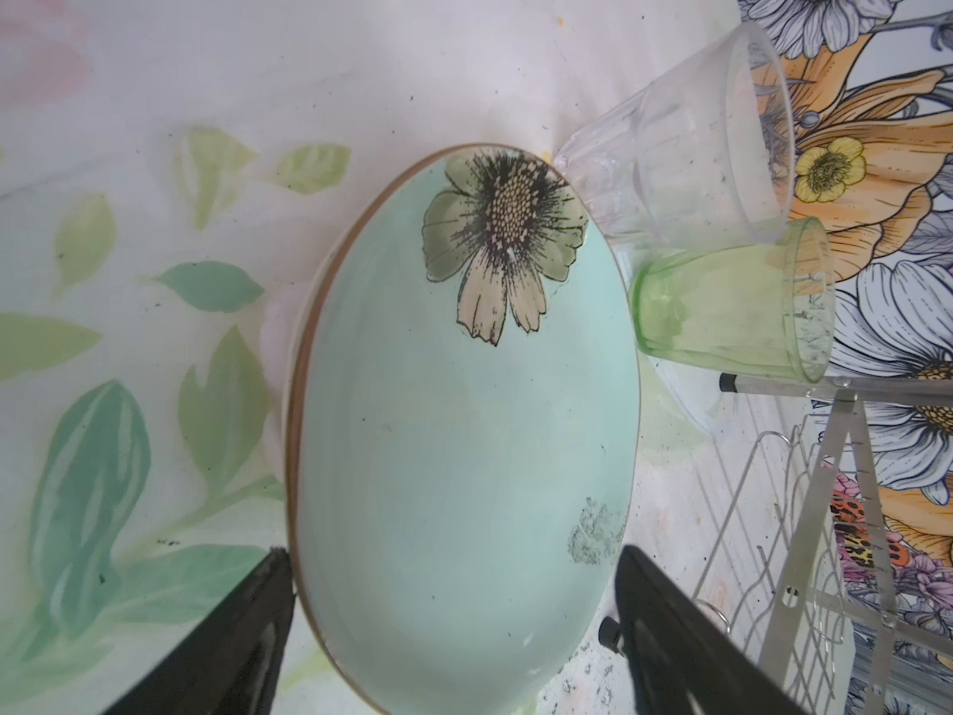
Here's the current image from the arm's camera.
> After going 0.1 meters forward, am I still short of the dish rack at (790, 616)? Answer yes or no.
No
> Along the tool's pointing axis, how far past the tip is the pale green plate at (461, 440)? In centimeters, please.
6.8 centimeters
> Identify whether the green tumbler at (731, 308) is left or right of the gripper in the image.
Right
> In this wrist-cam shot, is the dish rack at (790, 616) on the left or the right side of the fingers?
Right
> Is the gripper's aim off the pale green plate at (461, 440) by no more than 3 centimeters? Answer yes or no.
Yes
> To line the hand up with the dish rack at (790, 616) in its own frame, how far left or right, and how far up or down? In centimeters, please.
18.6 centimeters right; 13.7 centimeters down
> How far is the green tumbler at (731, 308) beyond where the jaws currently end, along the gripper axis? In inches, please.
5.3 inches
